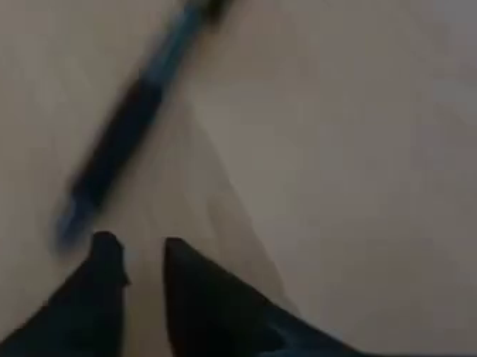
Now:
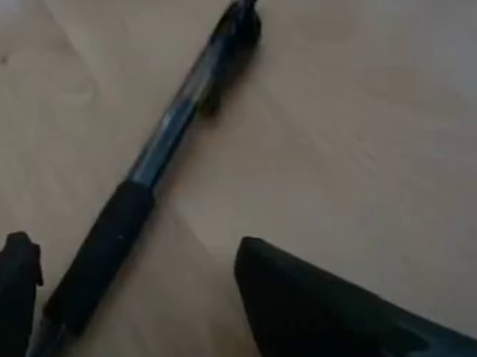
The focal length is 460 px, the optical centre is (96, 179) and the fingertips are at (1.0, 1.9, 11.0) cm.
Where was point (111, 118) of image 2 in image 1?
[129, 3]
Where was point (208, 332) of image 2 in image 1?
[205, 208]
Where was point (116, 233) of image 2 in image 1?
[130, 125]
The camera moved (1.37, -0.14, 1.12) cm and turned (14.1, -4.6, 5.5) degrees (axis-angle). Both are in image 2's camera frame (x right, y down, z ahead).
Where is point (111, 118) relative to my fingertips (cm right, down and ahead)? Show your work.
In image 1: (129, 3)
Lens distortion: small
Corrected for the turn = (129, 3) rotated by (-14.1, 4.6, -5.5) degrees = (152, 119)
Disparity in x = 152 - 111 = 41 px
Pixels from centre = 152 - 96 = 56 px
Depth = (focal length * move right - pixels from centre * move ahead) / disparity = (460 * 1.37 - 56 * 1.12) / 41 = (630.2 - 62.72) / 41 = 567.48 / 41 = 13.8 cm
Right of the camera = (x - centre x) * depth / focal length = (111 - 96) * 13.8 / 460 = 0.5 cm
Down from the camera = (y - centre y) * depth / focal length = (118 - 179) * 13.8 / 460 = -1.8 cm
Offset = (right, down, depth) - fingertips = (0.5, -1.8, 13.8) - (1.0, 1.9, 11.0) = (-0.5, -3.7, 2.8) cm
If I closed now, would that point be between the fingertips? no
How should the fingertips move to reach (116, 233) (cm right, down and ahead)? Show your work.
In image 1: (130, 125)
Lens distortion: small
Corrected for the turn = (130, 125) rotated by (-14.1, 4.6, -5.5) degrees = (168, 234)
Disparity in x = 168 - 116 = 52 px
Pixels from centre = 168 - 96 = 72 px
Depth = (focal length * move right - pixels from centre * move ahead) / disparity = (460 * 1.37 - 72 * 1.12) / 52 = (630.2 - 80.64) / 52 = 549.56 / 52 = 10.6 cm
Right of the camera = (x - centre x) * depth / focal length = (116 - 96) * 10.6 / 460 = 0.5 cm
Down from the camera = (y - centre y) * depth / focal length = (233 - 179) * 10.6 / 460 = 1.2 cm
Offset = (right, down, depth) - fingertips = (0.5, 1.2, 10.6) - (1.0, 1.9, 11.0) = (-0.5, -0.7, -0.4) cm
If I closed now, would that point be between the fingertips? yes
